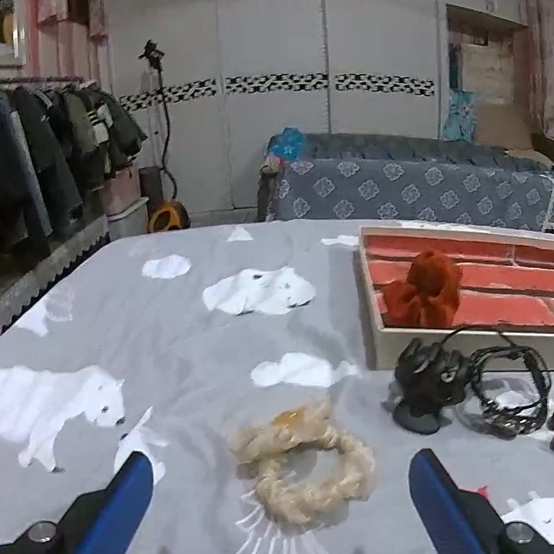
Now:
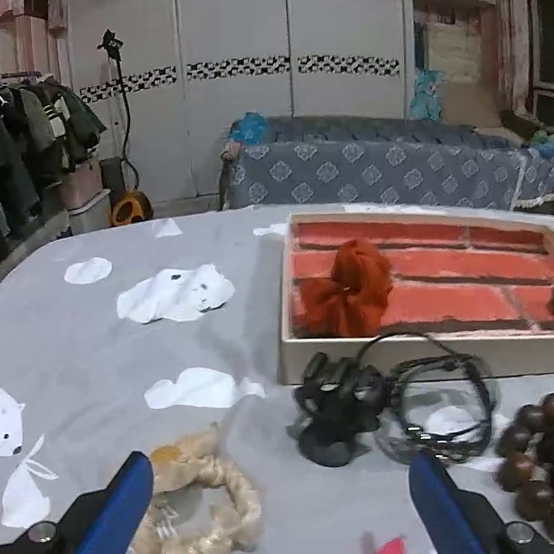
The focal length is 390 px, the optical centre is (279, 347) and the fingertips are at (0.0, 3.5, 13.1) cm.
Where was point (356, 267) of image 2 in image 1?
[439, 271]
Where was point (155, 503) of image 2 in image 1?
[277, 460]
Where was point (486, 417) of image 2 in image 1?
[541, 398]
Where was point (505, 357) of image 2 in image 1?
[552, 353]
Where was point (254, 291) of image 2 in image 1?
[333, 292]
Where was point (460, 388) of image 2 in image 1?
[517, 377]
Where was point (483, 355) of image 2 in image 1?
[538, 348]
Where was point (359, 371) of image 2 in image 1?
[447, 354]
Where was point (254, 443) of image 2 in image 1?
[359, 414]
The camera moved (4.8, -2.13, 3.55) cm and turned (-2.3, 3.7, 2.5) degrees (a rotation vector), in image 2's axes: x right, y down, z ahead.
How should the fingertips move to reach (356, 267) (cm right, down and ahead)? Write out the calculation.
Same point in image 1: (439, 271)
Lens distortion: too large to triangulate
Depth by eye ≈ 23.2 cm
Right of the camera ≈ 4.7 cm
Down from the camera ≈ -4.9 cm
Offset = (right, down, depth) - fingertips = (4.7, -4.9, 23.2) - (0.0, 3.5, 13.1) = (4.7, -8.4, 10.1) cm
Between the fingers? no
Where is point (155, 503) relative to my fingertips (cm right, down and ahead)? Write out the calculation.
Same point in image 1: (277, 460)
Lens distortion: too large to triangulate
Depth by eye ≈ 17.7 cm
Right of the camera ≈ -6.2 cm
Down from the camera ≈ 7.8 cm
Offset = (right, down, depth) - fingertips = (-6.2, 7.8, 17.7) - (0.0, 3.5, 13.1) = (-6.2, 4.3, 4.6) cm
Between the fingers? no
